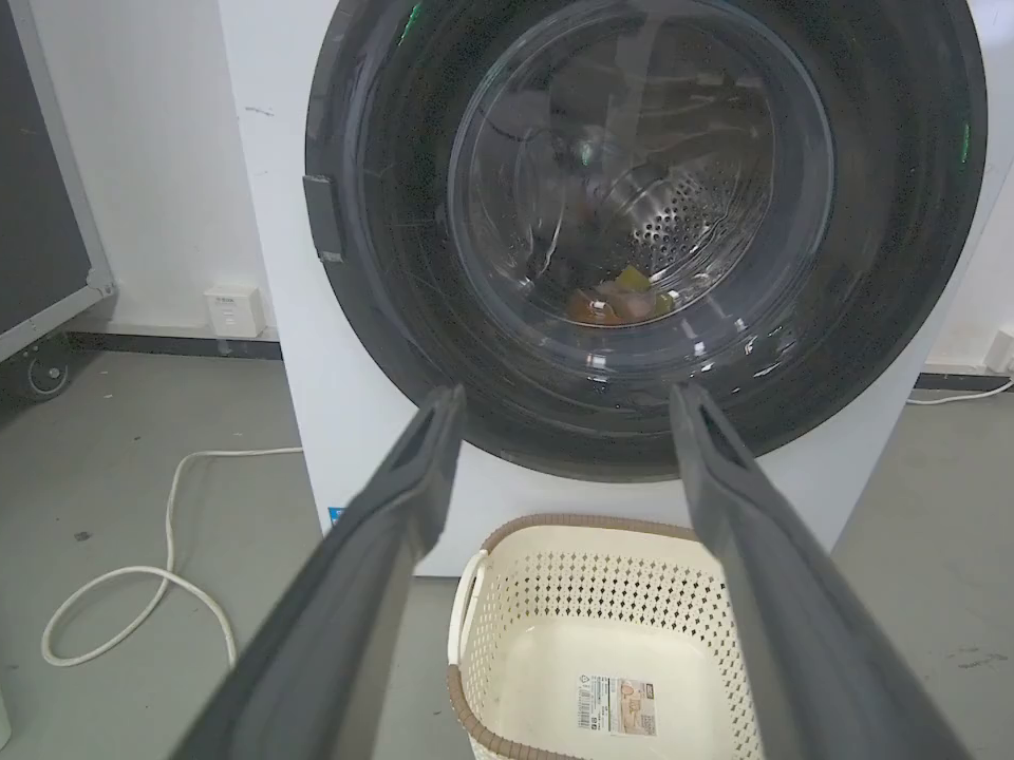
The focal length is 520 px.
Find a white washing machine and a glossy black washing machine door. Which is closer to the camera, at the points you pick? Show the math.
White washing machine: at (323, 422), depth ≈ 50.9 cm
Glossy black washing machine door: at (386, 263), depth ≈ 40.6 cm
Depths: 40.6 < 50.9
Closer: glossy black washing machine door
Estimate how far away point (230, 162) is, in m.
0.899
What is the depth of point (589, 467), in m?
0.501
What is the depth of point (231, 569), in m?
0.654
